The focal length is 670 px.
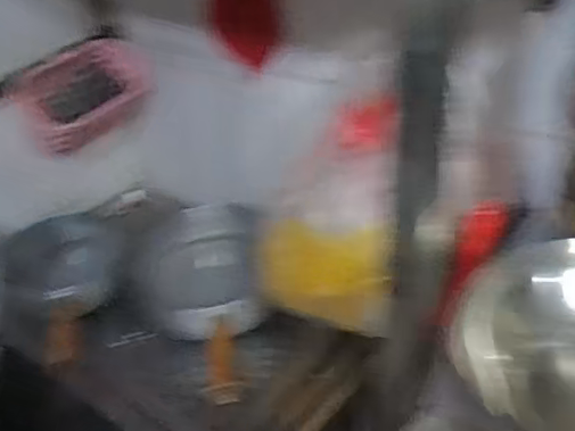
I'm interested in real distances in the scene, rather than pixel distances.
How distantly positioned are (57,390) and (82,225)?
27.1cm

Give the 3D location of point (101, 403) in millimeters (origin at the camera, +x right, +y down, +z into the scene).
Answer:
(-239, 242, 834)

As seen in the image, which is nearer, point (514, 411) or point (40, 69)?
point (514, 411)

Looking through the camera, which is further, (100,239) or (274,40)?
(100,239)

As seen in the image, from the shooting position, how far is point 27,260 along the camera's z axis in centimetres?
98.9

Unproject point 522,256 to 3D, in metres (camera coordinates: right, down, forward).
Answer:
(0.154, 0.027, 0.454)

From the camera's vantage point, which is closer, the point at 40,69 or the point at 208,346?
the point at 208,346

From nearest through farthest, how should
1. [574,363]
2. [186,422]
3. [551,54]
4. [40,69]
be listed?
1. [574,363]
2. [551,54]
3. [186,422]
4. [40,69]

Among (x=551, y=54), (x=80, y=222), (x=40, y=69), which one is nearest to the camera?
(x=551, y=54)

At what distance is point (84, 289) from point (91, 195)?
34.1 cm

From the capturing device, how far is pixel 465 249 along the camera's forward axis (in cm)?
54.6

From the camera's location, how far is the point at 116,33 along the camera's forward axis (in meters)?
1.01

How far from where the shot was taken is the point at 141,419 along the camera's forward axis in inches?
31.94

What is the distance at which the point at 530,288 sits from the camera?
0.45m

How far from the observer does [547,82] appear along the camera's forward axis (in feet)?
2.21

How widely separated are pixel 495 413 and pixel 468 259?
0.16 meters

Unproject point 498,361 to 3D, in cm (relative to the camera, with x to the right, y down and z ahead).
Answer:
(13.2, 9.2, 43.0)

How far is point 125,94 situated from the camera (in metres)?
1.04

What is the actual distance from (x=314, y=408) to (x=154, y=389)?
20.4 centimetres

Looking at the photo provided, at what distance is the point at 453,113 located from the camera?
672mm

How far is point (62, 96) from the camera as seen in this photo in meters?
0.97

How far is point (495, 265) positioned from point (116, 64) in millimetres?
745

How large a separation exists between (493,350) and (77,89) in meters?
0.76
